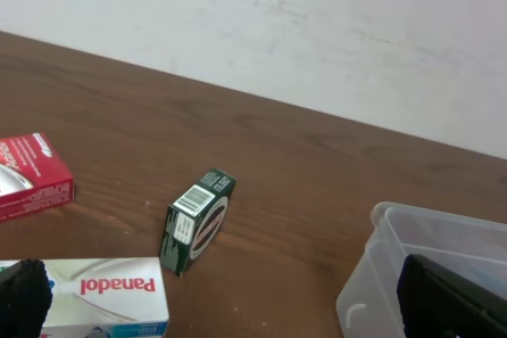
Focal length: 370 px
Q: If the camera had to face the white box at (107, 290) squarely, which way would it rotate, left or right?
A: left
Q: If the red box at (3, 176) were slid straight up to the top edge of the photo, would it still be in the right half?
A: no
